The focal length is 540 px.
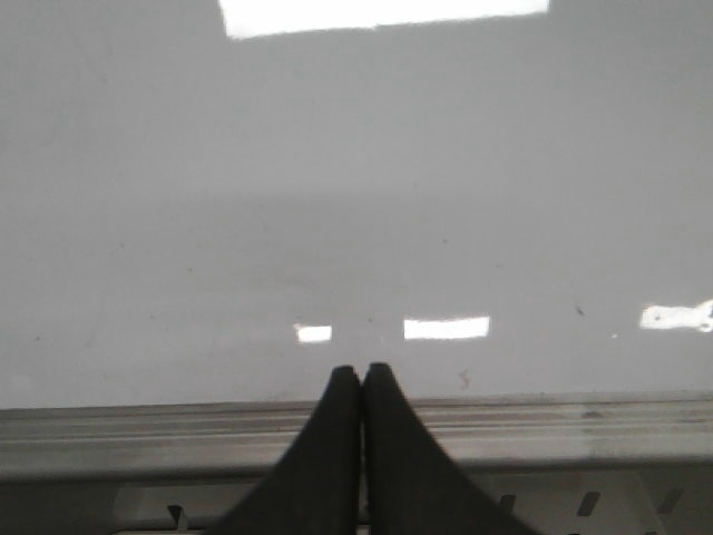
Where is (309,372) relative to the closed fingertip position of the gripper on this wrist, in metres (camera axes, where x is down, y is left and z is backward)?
(0.003, 0.016, -0.047)

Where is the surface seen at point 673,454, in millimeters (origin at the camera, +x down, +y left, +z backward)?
(56, -89, -156)

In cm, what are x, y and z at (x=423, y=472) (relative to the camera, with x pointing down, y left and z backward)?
(2.9, -0.8, -7.4)

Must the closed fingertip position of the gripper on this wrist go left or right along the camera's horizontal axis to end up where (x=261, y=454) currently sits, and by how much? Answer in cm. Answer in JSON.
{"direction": "left", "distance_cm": 2.9}

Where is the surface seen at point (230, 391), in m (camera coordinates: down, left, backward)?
(0.040, 0.039, -0.163)

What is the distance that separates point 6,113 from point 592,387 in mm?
195

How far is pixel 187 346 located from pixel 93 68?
3.53 inches

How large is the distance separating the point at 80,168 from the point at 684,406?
7.57 inches

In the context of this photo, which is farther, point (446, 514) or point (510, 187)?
point (510, 187)

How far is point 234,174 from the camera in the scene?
0.167 metres

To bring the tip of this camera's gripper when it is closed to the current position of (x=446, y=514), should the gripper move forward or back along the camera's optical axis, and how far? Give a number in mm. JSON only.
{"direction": "back", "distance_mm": 54}

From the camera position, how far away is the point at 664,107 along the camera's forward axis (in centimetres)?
16.7

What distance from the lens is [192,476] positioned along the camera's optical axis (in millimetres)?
159

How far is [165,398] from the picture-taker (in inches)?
6.39

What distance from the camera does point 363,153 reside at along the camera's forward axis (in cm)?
16.7

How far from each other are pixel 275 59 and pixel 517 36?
0.074 metres

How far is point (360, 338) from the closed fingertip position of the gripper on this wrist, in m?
0.048

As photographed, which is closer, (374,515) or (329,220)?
(374,515)

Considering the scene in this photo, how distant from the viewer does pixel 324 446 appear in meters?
0.081

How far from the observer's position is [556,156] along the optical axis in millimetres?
167

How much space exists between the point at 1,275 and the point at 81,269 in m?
0.024

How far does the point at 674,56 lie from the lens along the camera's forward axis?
6.59 inches

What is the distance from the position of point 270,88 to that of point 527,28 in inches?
3.18

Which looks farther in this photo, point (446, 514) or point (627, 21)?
point (627, 21)

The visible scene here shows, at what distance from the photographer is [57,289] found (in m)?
0.165
